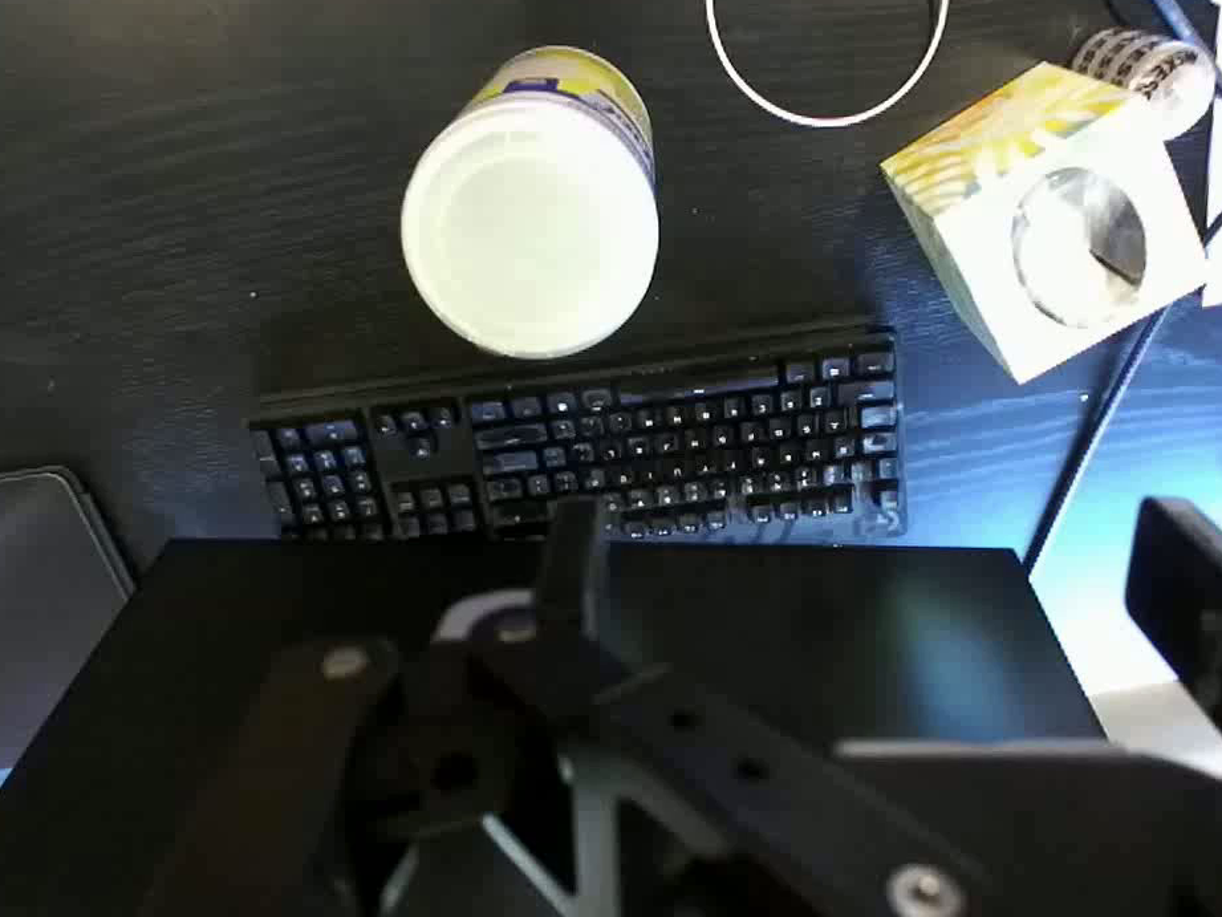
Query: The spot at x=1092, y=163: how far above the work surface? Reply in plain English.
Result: Relative to the work surface, the height of the spot at x=1092, y=163 is 13.1 centimeters.
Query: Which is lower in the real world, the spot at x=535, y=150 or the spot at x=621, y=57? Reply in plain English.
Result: The one that's lower is the spot at x=621, y=57.
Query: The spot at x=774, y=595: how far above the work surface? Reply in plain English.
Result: Measured up from the work surface, the spot at x=774, y=595 is at 13.7 centimeters.
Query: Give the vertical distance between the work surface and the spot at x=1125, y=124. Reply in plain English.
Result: The spot at x=1125, y=124 is 13.5 centimeters above the work surface.
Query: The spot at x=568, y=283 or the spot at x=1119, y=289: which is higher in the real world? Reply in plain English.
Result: The one that's higher is the spot at x=568, y=283.
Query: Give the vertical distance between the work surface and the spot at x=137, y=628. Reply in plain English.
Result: Relative to the work surface, the height of the spot at x=137, y=628 is 14.8 centimeters.
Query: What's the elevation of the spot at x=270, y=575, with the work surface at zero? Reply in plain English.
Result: Relative to the work surface, the height of the spot at x=270, y=575 is 10.1 centimeters.
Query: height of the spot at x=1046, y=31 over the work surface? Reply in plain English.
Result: The spot at x=1046, y=31 is 0.0 centimeters above the work surface.
